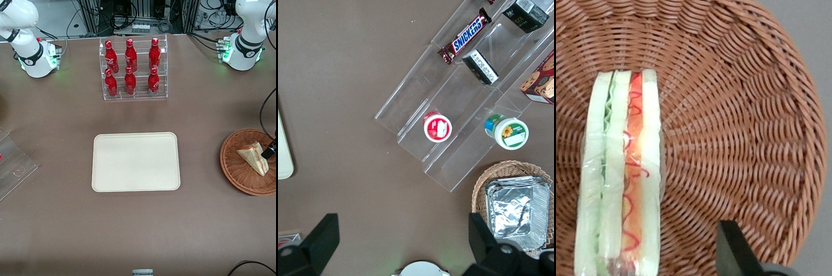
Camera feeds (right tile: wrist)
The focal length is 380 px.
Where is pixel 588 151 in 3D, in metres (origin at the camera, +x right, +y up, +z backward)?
(-0.069, -0.009, -0.241)

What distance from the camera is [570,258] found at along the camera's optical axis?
1.051ft

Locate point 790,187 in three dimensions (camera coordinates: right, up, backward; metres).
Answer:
(0.072, -0.037, -0.305)

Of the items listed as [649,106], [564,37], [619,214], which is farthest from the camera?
[564,37]

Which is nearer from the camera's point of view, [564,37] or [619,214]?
[619,214]

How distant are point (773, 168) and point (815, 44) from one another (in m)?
0.114

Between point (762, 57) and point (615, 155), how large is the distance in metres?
0.131

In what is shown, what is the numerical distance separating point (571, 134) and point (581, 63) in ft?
0.194

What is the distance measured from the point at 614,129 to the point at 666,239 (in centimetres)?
12.9

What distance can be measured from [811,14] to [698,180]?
171mm

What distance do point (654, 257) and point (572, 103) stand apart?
145 mm

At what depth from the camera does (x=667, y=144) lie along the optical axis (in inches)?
12.35

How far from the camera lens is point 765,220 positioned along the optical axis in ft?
1.046

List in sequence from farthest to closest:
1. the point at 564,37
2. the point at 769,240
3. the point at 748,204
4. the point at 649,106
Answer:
the point at 748,204
the point at 769,240
the point at 564,37
the point at 649,106

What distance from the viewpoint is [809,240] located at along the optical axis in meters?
0.367

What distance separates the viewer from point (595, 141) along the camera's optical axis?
0.243 metres

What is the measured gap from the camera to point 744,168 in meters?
0.332

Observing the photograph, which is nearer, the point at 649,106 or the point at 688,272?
the point at 649,106

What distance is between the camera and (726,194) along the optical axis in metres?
0.331

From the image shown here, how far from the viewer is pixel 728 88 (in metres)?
0.317

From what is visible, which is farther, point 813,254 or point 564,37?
point 813,254

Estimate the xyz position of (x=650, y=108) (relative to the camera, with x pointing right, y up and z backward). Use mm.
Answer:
(-30, 21, -261)

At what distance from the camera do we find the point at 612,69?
294 mm
